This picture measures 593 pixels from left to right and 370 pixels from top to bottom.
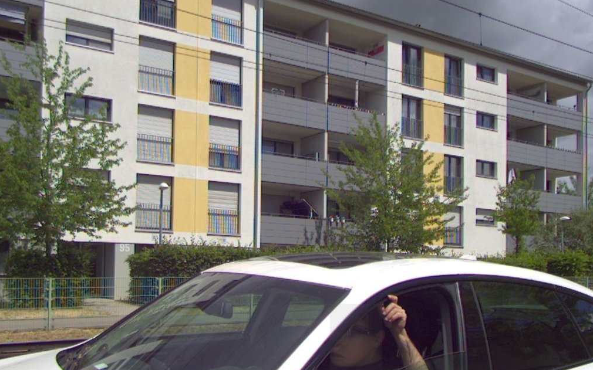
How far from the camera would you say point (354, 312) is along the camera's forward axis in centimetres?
203

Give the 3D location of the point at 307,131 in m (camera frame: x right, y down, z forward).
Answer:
(0.48, -2.58, 30.01)

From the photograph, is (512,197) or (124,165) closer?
(124,165)

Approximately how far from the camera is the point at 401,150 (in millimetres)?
26948

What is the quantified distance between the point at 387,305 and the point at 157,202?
22073mm

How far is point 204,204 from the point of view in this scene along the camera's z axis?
24.7 m

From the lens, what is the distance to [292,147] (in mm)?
30370

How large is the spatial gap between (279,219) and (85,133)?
1131 centimetres

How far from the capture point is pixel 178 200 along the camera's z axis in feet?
78.5

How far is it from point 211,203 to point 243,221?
1687 millimetres

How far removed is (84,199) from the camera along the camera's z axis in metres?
18.6

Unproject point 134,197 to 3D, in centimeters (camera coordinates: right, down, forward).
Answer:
(-661, 48, 2300)

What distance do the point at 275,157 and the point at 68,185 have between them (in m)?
11.3

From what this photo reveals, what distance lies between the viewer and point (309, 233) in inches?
1096

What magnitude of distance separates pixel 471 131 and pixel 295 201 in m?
12.6

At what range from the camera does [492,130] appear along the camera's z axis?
3651cm

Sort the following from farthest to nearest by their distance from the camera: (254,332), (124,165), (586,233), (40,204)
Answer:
1. (586,233)
2. (124,165)
3. (40,204)
4. (254,332)

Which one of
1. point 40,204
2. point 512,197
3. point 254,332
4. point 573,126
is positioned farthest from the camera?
point 573,126

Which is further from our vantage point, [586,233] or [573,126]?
[573,126]

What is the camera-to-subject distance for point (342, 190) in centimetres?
2584

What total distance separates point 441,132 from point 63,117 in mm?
22242

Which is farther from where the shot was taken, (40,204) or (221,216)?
(221,216)

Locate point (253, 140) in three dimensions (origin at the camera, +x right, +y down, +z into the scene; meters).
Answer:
(-2.01, -1.93, 26.53)
